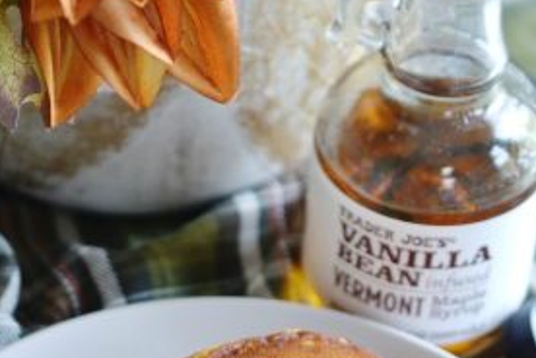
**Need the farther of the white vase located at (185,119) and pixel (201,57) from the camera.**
white vase located at (185,119)

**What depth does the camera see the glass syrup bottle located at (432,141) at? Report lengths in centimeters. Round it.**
82

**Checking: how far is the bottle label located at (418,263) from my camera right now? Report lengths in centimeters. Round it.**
82

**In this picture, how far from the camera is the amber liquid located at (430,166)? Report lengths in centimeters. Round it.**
82

